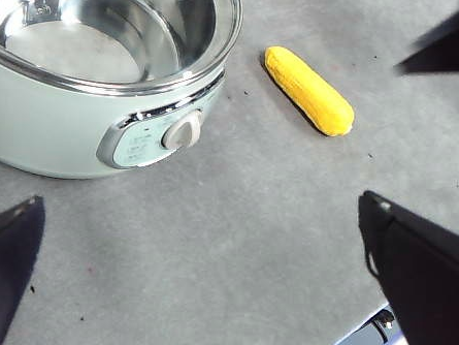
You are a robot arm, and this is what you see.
Input: Locate the knob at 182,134 first; is the yellow corn on its left or right side in the image?
Output: right
Input: In terms of the image's left and right, which way does the pot at 76,10 go to reach the knob?
Output: right
Input: With respect to the pot at 76,10, does the yellow corn appear down or up in the frame?
Output: down
Input: Tell me whether the knob has to head closer to the camera or farther from the camera to reach the yellow corn.
Output: farther
Input: Using the pot at 76,10 as the anchor, which vertical direction in the image is the knob? Answer up or down.
Output: down
